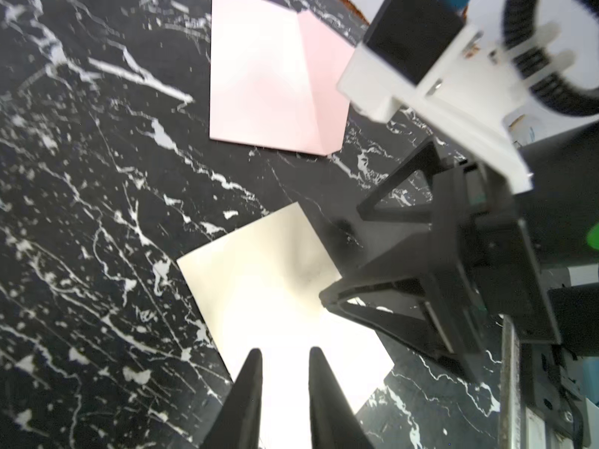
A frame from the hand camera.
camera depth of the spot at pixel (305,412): 16.3 centimetres
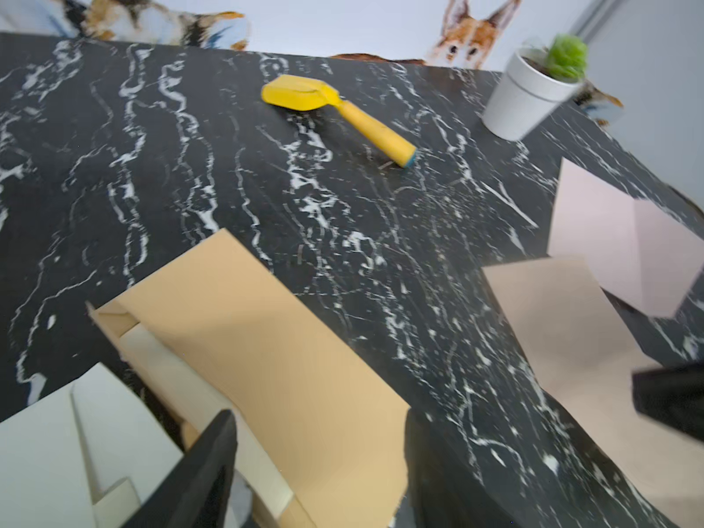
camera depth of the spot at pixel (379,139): 33.9 centimetres
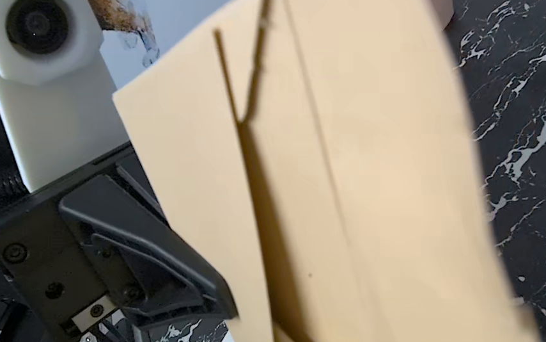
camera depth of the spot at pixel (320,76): 5.8 centimetres
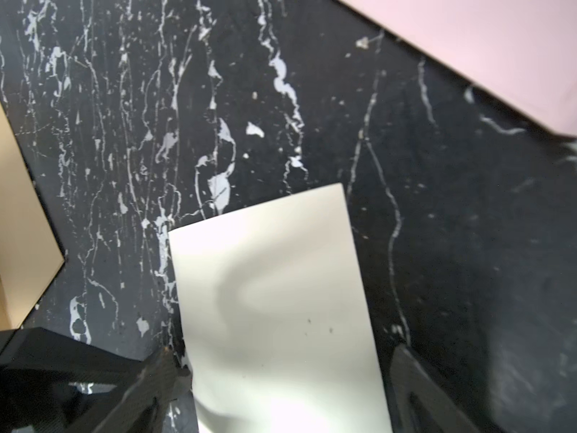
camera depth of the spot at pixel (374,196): 10.2 centimetres
